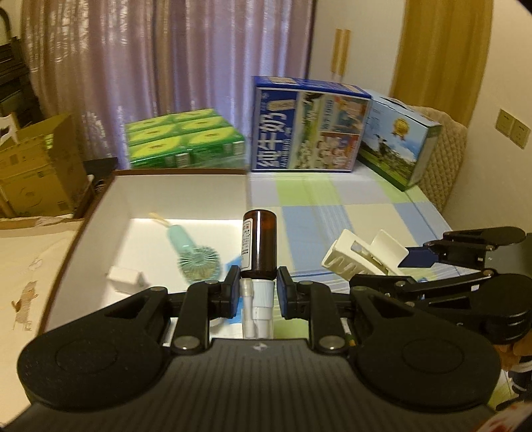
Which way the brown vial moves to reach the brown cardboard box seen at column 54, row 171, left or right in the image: left.
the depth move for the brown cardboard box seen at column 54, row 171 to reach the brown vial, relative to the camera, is closer
